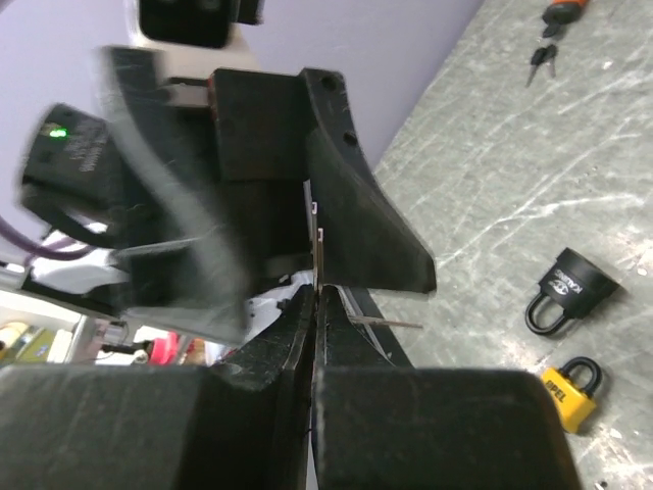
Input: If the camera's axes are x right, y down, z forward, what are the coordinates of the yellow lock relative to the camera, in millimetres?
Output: [207, 137, 341]
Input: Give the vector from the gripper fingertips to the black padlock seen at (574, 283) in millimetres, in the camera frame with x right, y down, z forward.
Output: [234, 20, 228]
